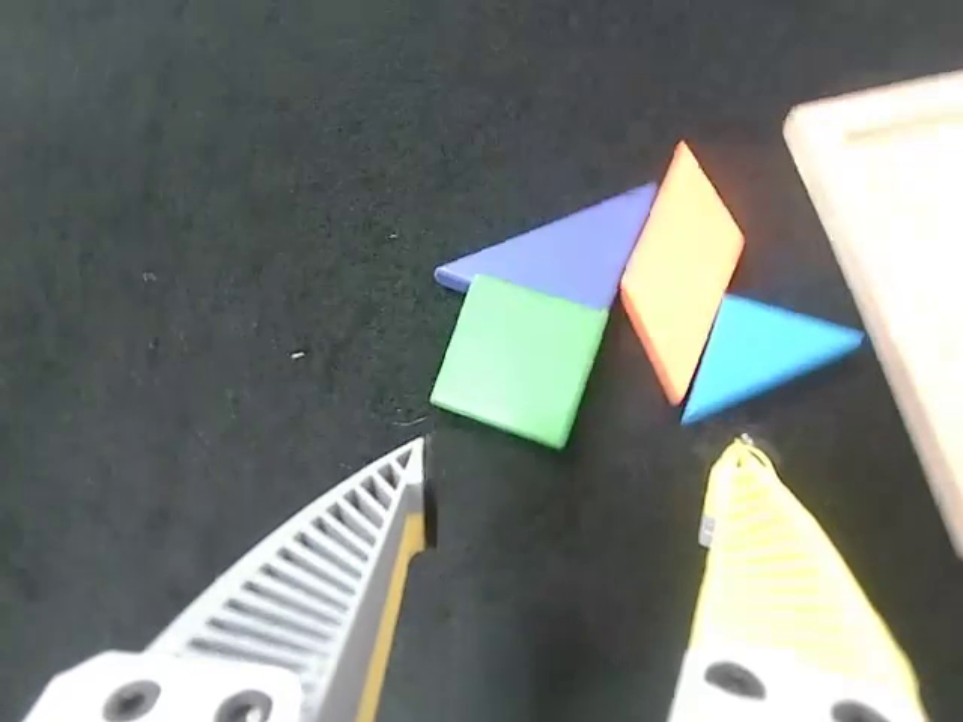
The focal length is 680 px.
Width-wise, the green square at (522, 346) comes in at 0.034 m.
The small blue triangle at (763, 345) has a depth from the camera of 0.165 m.
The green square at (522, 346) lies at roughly 0.163 m from the camera.
